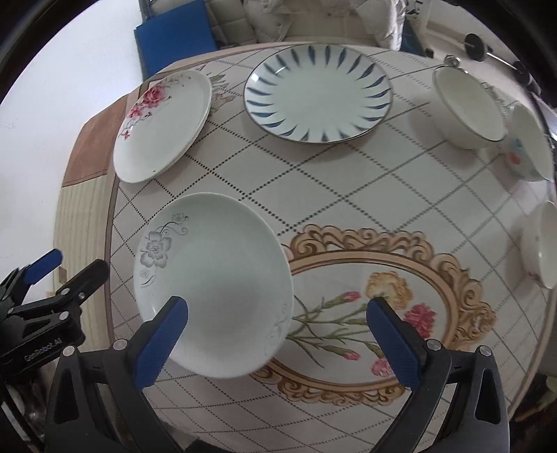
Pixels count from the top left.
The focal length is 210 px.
<question>How much farther into the scene does the spot at column 108, row 237 lie than the spot at column 389, row 116 in millimeters? Use a full sentence.</question>
<answer>The difference in camera distance, the spot at column 108, row 237 minus the spot at column 389, row 116, is 90 mm.</answer>
<question>I need the actual distance from the spot at column 108, row 237 to the spot at column 192, row 225, not the on-screen one. I need it in millimeters. Use a full sentence.</question>
<answer>A straight line from the spot at column 108, row 237 to the spot at column 192, row 225 would be 204 mm long.</answer>
<question>Would the spot at column 192, row 225 be farther from the viewpoint than the spot at column 414, row 224?</question>
<answer>yes</answer>
<question>How do the spot at column 447, row 260 and the spot at column 193, row 284 compare, which is closer to the camera? Use a full sentence.</question>
<answer>Of the spot at column 447, row 260 and the spot at column 193, row 284, the one in front from the camera's view is the spot at column 447, row 260.</answer>
<question>In the actual world, the spot at column 372, row 400 is how far from the spot at column 414, row 224 in millimeters? Use a full sentence.</question>
<answer>In the real scene, the spot at column 372, row 400 and the spot at column 414, row 224 are separated by 211 mm, point to point.</answer>
